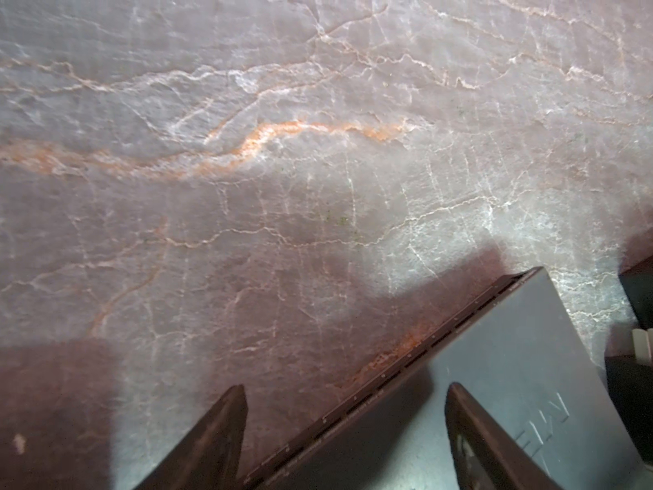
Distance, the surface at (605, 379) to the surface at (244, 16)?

Approx. 26.8 cm.

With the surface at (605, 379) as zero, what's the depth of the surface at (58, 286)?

Approx. -4.5 cm.

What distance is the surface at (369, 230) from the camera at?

Approx. 13.2 cm.

